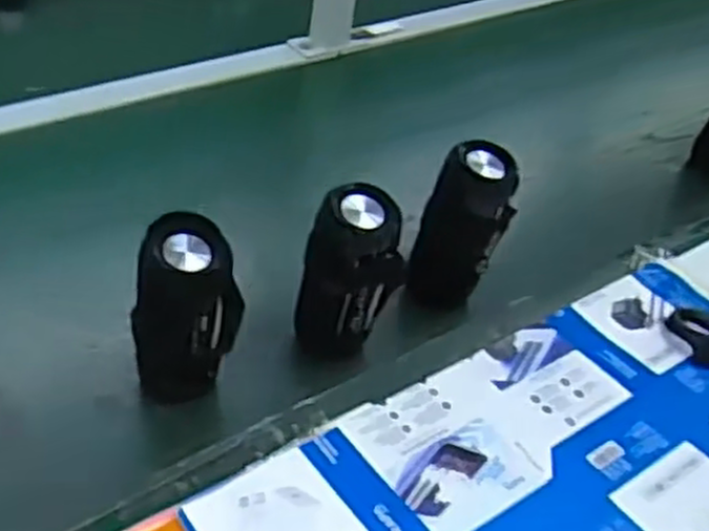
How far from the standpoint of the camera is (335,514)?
22.05 inches

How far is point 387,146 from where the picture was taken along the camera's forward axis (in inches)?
41.79

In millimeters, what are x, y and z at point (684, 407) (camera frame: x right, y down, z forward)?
(274, 120, 706)

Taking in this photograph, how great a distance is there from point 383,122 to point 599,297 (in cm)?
42.9

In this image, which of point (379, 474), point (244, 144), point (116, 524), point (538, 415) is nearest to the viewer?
point (116, 524)

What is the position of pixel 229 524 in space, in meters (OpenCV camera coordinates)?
(-0.085, 0.177, 0.543)

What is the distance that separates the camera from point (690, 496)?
2.110 feet

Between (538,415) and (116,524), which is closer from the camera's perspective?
(116,524)

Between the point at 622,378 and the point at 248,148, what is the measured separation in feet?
1.841

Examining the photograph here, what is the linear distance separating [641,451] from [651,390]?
72 mm

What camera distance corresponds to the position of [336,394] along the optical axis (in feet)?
2.118

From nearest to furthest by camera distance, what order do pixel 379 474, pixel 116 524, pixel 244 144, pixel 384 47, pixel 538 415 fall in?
1. pixel 116 524
2. pixel 379 474
3. pixel 538 415
4. pixel 244 144
5. pixel 384 47

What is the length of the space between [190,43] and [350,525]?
1.338 meters

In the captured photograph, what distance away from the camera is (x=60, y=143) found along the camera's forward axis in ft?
3.231

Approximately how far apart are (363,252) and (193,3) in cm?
121.9

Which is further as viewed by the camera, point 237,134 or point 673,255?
point 237,134

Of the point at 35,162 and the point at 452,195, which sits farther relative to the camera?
the point at 35,162

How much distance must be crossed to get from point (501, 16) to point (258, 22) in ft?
2.231

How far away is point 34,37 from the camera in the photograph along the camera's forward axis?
125.2 cm

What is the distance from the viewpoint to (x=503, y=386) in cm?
68.8

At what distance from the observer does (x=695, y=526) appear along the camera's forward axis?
630 mm

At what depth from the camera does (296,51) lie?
113.7 cm

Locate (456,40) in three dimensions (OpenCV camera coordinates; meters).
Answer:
(0.145, -0.325, 1.237)
